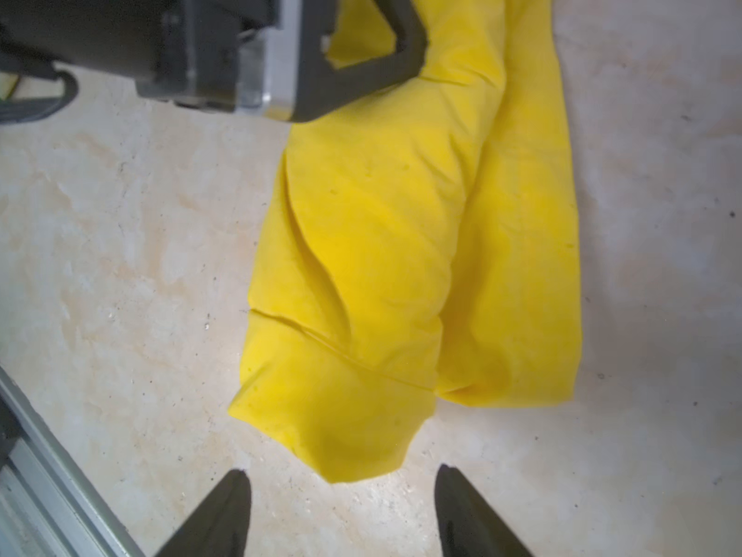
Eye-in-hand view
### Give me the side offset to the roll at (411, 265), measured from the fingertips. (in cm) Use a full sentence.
Measured sideways from the fingers, the position of the roll at (411, 265) is 2.0cm to the right.

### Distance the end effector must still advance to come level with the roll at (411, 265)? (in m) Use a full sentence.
The forward offset of the roll at (411, 265) from the gripper's fingertips along the gripper's pointing direction is 0.050m.

